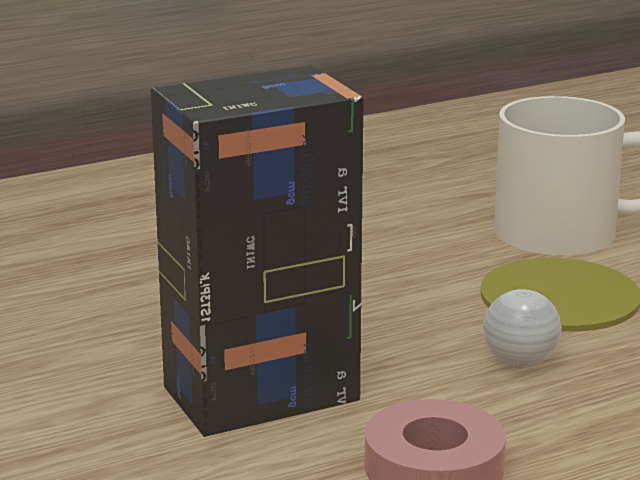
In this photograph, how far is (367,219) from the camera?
3.533 feet

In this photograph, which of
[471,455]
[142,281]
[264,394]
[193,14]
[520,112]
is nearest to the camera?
[471,455]

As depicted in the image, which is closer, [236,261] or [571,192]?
[236,261]

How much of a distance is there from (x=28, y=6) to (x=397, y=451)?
0.565 m

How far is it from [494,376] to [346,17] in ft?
1.715

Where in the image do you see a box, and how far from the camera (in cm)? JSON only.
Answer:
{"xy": [259, 245], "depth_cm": 78.4}

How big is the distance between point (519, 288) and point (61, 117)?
1.422 feet

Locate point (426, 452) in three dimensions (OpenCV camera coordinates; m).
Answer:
(0.051, 0.102, 0.761)

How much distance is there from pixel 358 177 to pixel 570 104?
310 millimetres

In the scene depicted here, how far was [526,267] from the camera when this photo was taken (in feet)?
3.263

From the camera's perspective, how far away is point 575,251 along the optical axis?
1.022 metres

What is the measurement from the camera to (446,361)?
88.8 centimetres

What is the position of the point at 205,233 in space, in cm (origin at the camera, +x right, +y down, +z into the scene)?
(-5.5, -0.3, 76.8)

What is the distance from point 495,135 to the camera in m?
1.232

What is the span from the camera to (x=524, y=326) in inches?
33.72

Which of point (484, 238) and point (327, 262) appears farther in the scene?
point (484, 238)

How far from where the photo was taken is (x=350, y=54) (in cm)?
133.4

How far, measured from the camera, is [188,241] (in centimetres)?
77.9
